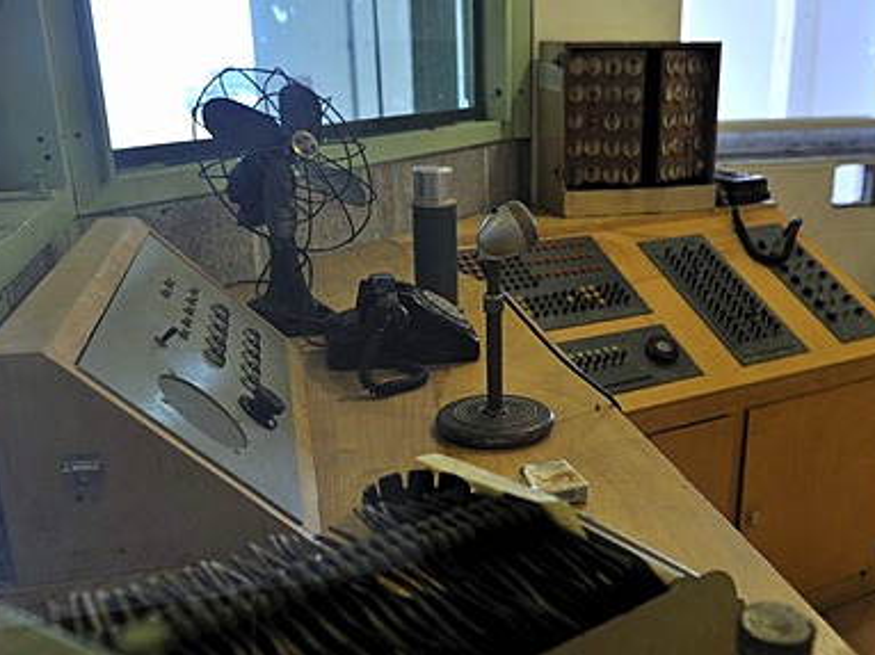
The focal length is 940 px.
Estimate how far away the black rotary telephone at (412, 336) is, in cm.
165.1
